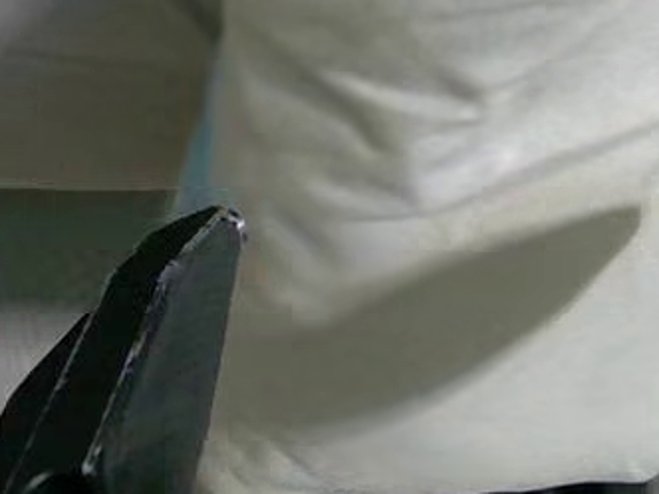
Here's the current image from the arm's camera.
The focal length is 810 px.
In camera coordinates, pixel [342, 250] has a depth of thirteen centimetres.
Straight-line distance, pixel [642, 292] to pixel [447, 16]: six centimetres.
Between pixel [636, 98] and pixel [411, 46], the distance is three centimetres.
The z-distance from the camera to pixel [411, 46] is eleven centimetres.
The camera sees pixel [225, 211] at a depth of eleven centimetres.
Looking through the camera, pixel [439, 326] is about fourteen centimetres away.
